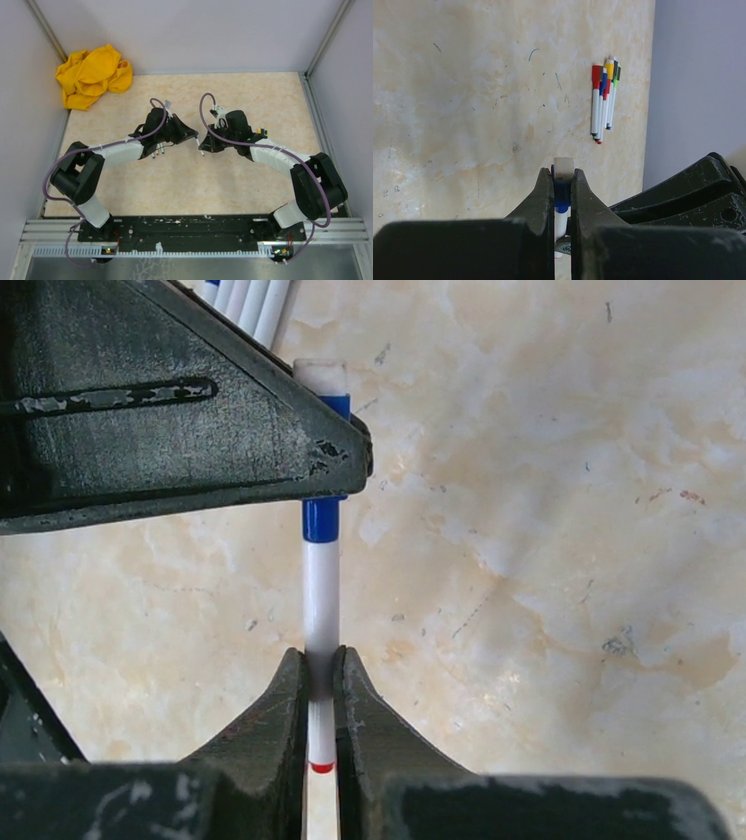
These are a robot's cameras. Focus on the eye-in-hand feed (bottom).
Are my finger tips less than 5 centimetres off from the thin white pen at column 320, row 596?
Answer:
Yes
